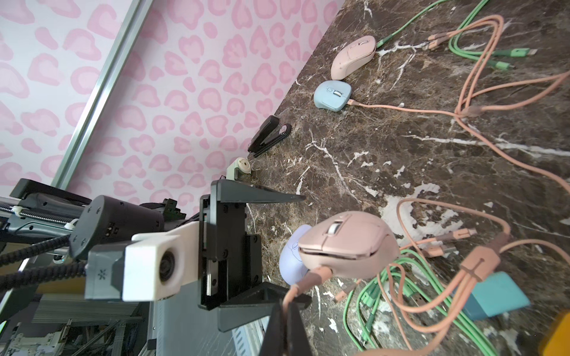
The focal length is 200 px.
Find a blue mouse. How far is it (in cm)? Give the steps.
Pixel: (333, 92)
Edges: (328, 109), (335, 80)
Apparent size = √((335 − 328)² + (109 − 80)²) = 30 px
True size ≈ 6.2 cm
Depth = focal length × true size / apparent size = 200 × 6.2 / 30 = 41.3 cm
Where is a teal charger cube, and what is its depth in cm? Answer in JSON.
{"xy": [497, 295], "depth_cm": 17.4}
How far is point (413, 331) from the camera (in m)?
0.234
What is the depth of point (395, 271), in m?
0.264
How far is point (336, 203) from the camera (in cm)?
36.8
